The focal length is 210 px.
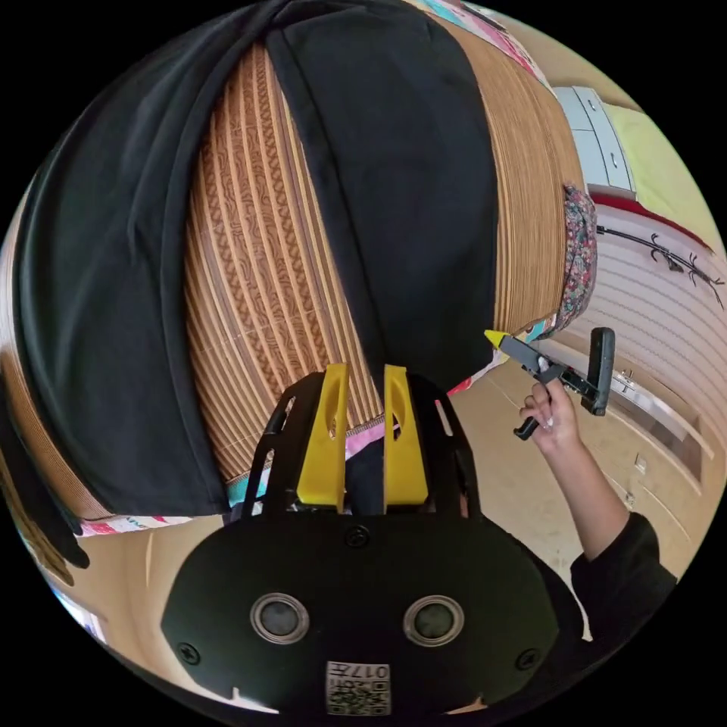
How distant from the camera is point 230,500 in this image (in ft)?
0.71

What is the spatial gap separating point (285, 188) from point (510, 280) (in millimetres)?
380

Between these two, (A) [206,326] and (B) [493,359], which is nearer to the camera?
(A) [206,326]

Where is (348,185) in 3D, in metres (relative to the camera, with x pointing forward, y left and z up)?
(0.150, 0.016, 0.170)

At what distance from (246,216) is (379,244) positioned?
0.12 m

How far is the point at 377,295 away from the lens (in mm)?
209

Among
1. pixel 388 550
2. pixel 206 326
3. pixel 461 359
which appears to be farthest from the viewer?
pixel 461 359

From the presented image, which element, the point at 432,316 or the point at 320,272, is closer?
the point at 320,272

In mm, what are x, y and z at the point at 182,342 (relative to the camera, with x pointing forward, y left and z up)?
(139, 157, 25)

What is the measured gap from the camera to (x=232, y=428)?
19.2 cm

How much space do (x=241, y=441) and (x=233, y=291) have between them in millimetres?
156

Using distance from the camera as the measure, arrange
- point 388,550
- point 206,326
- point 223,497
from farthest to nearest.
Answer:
point 223,497
point 206,326
point 388,550

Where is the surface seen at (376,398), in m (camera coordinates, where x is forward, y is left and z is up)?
(0.260, -0.013, -0.033)

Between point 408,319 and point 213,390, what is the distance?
221 mm

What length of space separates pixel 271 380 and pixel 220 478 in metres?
0.15

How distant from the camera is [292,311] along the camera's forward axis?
0.18 metres

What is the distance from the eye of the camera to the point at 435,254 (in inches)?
8.64

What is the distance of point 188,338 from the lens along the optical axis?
143 mm

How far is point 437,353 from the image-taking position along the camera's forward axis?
282 mm

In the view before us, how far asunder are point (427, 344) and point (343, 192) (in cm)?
19.8

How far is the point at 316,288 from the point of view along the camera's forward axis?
180 millimetres

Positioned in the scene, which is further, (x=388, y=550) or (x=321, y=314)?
(x=321, y=314)

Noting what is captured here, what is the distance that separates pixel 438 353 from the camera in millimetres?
282
